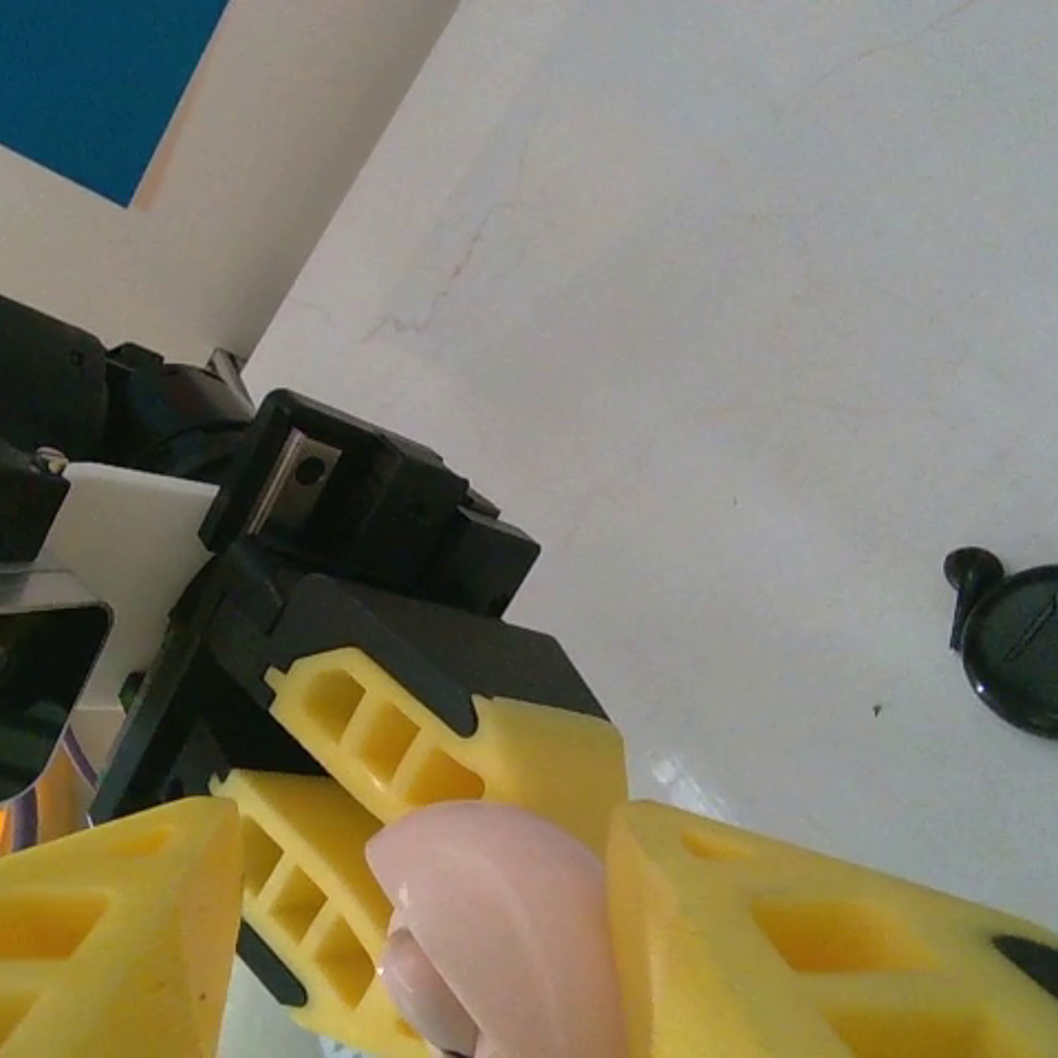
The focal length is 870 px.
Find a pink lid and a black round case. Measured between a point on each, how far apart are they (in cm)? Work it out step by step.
Pink lid: pixel (523, 915), depth ~ 9.1 cm
Black round case: pixel (1056, 651), depth ~ 23.2 cm
Difference in the image plane ~ 16.4 cm
Depth difference = 23.2 - 9.1 = 14.1 cm
Straight-line distance = sqrt(difference in the image plane**2 + depth difference**2) = sqrt(16.4**2 + 14.1**2) = 21.6 cm
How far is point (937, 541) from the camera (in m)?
0.281
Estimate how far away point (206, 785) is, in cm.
15.3
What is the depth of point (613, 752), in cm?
13.3
